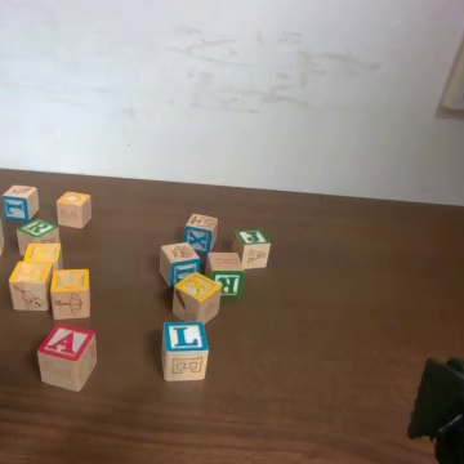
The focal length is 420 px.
| gripper opening for the block @ column 68, row 347 | 0.040 m |
